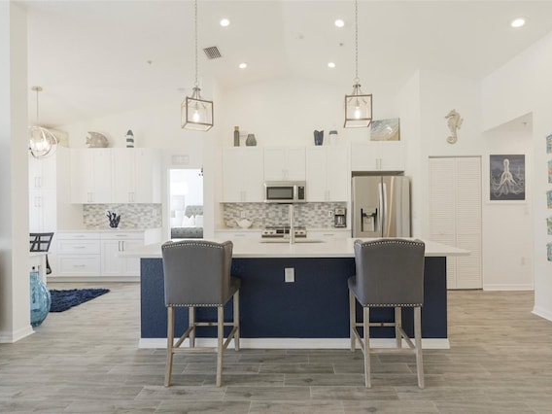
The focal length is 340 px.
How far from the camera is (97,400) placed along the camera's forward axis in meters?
2.23

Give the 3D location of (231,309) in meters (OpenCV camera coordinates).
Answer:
(-0.39, 0.90, 3.04)

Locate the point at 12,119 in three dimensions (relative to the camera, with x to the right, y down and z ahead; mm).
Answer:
(-2416, -807, 3252)

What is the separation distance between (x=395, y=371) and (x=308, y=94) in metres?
4.81

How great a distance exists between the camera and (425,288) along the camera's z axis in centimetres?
290

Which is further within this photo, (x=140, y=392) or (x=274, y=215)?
(x=274, y=215)

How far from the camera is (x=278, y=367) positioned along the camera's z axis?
261 cm

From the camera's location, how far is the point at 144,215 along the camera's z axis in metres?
6.34

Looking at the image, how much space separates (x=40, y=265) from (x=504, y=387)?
4757mm

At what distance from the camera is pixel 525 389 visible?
221 cm

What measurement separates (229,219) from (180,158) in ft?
4.46

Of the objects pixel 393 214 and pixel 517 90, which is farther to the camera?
pixel 393 214

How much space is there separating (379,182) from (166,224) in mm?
3684

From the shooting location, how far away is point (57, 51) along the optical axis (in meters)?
4.23

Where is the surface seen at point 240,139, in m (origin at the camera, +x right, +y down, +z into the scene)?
(-0.62, -1.19, 6.08)

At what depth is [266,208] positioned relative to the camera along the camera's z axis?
6.02 m

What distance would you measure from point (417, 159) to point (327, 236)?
5.89ft

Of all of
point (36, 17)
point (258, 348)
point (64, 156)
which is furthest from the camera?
point (64, 156)

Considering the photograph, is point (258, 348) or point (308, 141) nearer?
point (258, 348)

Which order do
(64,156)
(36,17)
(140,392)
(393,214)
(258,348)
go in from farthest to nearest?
1. (64,156)
2. (393,214)
3. (36,17)
4. (258,348)
5. (140,392)

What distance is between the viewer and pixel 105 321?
12.5ft

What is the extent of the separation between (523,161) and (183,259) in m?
4.96

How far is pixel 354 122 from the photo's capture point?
3.01m
